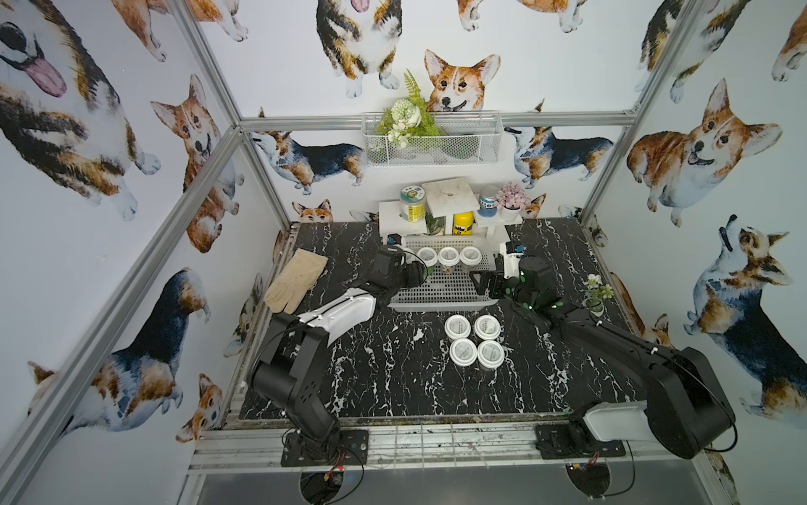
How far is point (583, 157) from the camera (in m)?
1.077
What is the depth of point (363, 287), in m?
0.682
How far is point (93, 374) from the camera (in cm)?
48.4
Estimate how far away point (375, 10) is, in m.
0.751
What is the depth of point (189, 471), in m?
0.729
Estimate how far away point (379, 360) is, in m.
0.894
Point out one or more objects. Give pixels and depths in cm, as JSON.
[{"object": "aluminium frame rail front", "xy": [212, 450], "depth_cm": 76.2}, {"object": "small green plant pot", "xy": [435, 225], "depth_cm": 111.9}, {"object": "blue white small jar", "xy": [488, 208], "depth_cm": 100.0}, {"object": "beige work glove", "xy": [302, 272], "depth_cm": 108.5}, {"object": "pink flower pot", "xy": [510, 200], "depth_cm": 94.2}, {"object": "artificial green fern flowers", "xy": [412, 117], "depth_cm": 78.2}]
